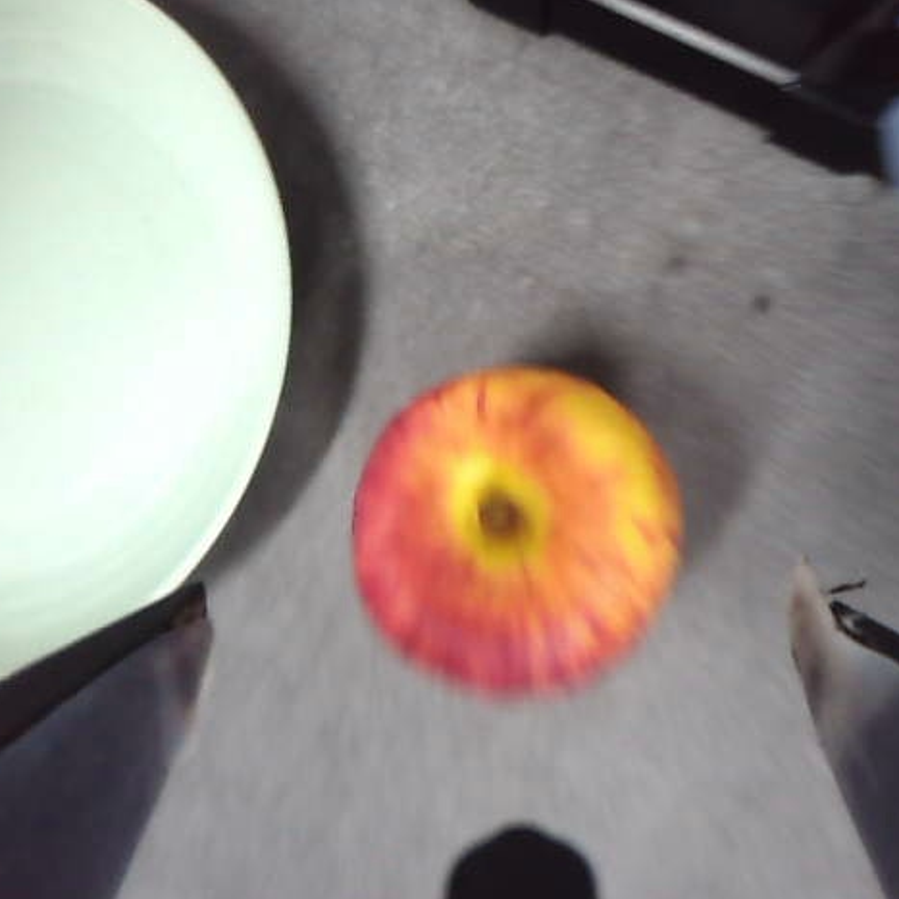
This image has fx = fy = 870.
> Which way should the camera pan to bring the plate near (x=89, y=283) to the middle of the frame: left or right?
Left.
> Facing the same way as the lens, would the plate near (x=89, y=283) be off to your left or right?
Left.
